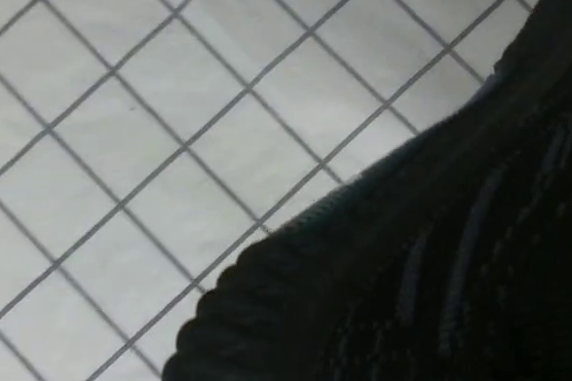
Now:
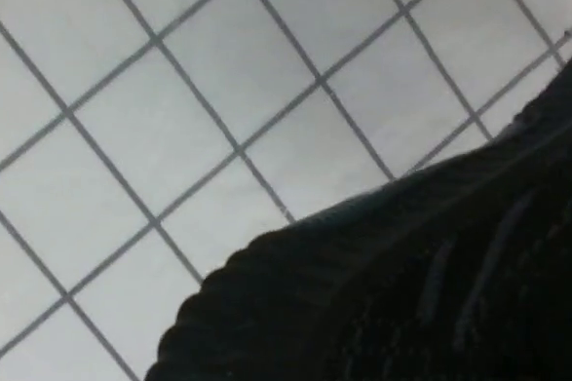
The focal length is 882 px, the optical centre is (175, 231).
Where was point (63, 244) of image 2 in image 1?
out of view
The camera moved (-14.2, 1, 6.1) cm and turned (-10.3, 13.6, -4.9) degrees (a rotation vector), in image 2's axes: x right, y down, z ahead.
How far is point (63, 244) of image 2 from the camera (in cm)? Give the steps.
In image 1: out of view, so can't triangulate
Estimated depth ≈ 30.4 cm
